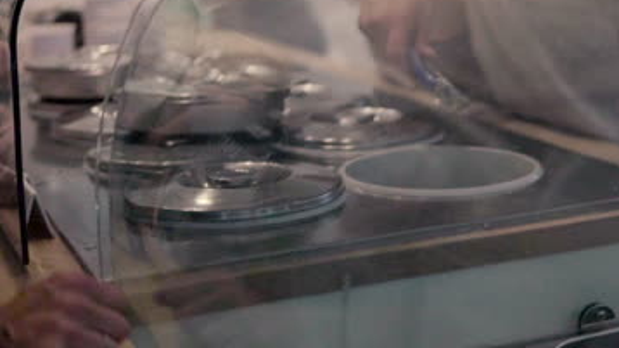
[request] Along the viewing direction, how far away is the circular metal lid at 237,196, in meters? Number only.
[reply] 1.41
